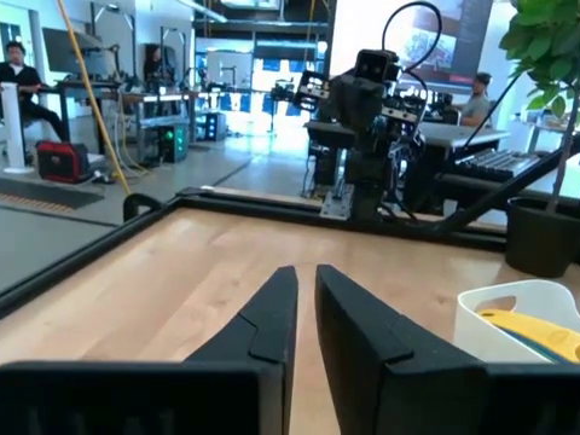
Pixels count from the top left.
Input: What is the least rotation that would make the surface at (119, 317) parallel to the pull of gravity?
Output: 90°
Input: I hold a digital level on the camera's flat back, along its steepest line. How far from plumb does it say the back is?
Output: 18°
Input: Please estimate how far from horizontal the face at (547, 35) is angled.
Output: 85°
